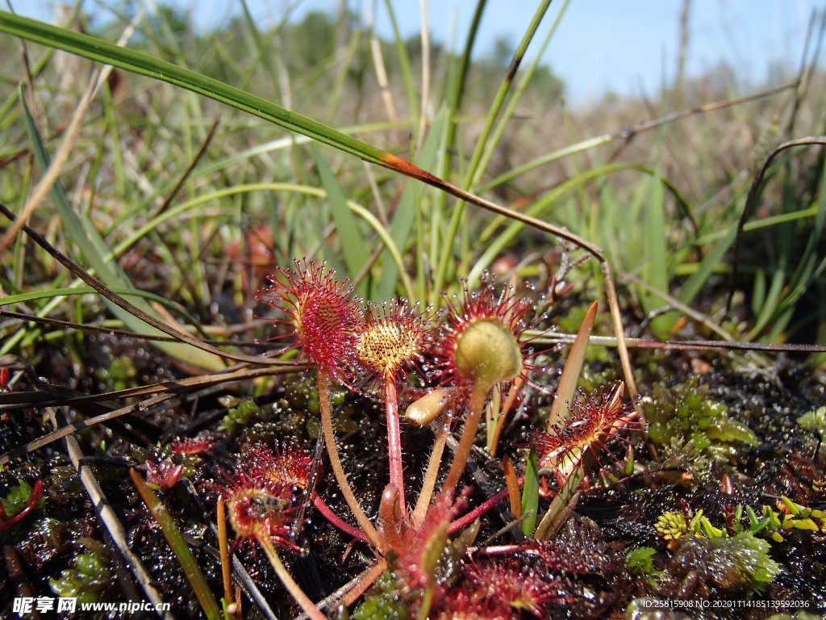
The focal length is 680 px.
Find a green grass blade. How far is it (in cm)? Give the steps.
Location: (103, 265)
Edges: (19, 94), (207, 369)
Size in pixels = √((207 − 19)² + (369 − 94)²) = 333 px
Physical size ≈ 4.9 cm
Distance from the camera = focal length × physical size ÷ size in pixels = 680 × 4.9 ÷ 333 = 10.0 cm
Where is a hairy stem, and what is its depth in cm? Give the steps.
Location: (338, 462)
Edges: (318, 371), (377, 548)
Size in pixels = √((377 − 318)² + (548 − 371)²) = 187 px
Physical size ≈ 2.0 cm
Distance from the camera = focal length × physical size ÷ size in pixels = 680 × 2.0 ÷ 187 = 7.3 cm
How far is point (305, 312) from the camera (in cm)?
7.5
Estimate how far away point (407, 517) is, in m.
0.074
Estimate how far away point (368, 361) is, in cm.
7.8
